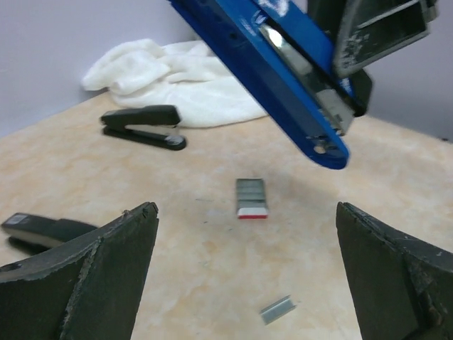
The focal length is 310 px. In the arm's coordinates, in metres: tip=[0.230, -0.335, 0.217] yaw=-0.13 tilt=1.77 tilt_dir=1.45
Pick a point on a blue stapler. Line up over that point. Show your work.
Blue stapler: at (296, 60)
Where the gripper would land: below the picture
Gap right in the picture ≈ 0.028 m
Gap up in the picture ≈ 0.076 m
Picture right, in the arm's axes = (cos(yaw), sin(yaw)) = (cos(-0.13), sin(-0.13)) = (0.992, -0.130)
Picture up, in the arm's axes = (-sin(yaw), cos(yaw)) = (0.130, 0.992)
Move = gap right · picture right + gap up · picture up = 0.028 · (0.992, -0.130) + 0.076 · (0.130, 0.992) = (0.038, 0.072) m
New position = tip + move = (0.230, -0.335) + (0.038, 0.072) = (0.268, -0.263) m
Distance to move = √(0.038² + 0.072²) = 0.081 m
Lined up already (within 0.02 m)? 0.081 ≥ 0.02, so no
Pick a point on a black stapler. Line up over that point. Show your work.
Black stapler: at (146, 124)
Where the gripper would land: below the picture
Gap right in the picture ≈ -0.161 m
Gap up in the picture ≈ 0.330 m
Picture right, in the arm's axes = (cos(yaw), sin(yaw)) = (cos(-0.13), sin(-0.13)) = (0.992, -0.130)
Picture up, in the arm's axes = (-sin(yaw), cos(yaw)) = (0.130, 0.992)
Move = gap right · picture right + gap up · picture up = -0.161 · (0.992, -0.130) + 0.330 · (0.130, 0.992) = (-0.117, 0.348) m
New position = tip + move = (0.230, -0.335) + (-0.117, 0.348) = (0.113, 0.013) m
Distance to move = √((-0.117)² + 0.348²) = 0.367 m
Lined up already (within 0.02 m)? 0.367 ≥ 0.02, so no
